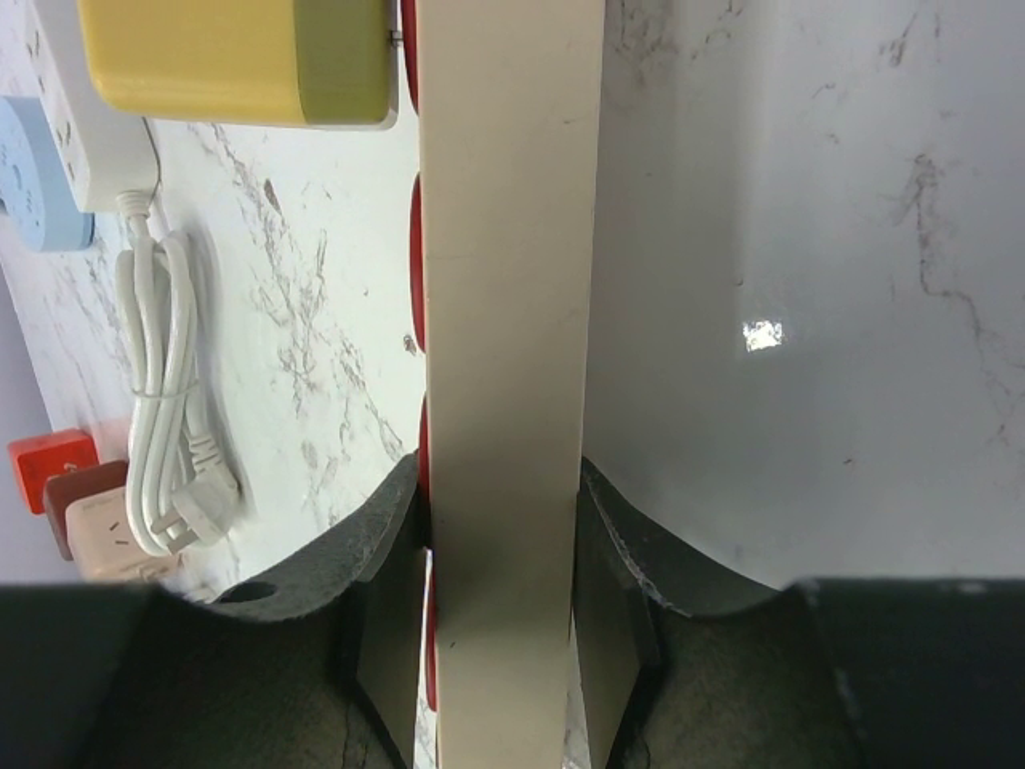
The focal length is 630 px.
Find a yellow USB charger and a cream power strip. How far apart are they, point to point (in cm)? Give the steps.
Yellow USB charger: pixel (282, 63), depth ≈ 10.5 cm
Cream power strip: pixel (104, 144), depth ≈ 30.0 cm
Difference in the image plane ≈ 17.0 cm
Depth difference = 30.0 - 10.5 = 19.5 cm
Straight-line distance = sqrt(difference in the image plane^2 + depth difference^2) = sqrt(17.0^2 + 19.5^2) = 25.9 cm
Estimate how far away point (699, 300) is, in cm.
12.7
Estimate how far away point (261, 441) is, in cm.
30.0
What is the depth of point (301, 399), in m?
0.262
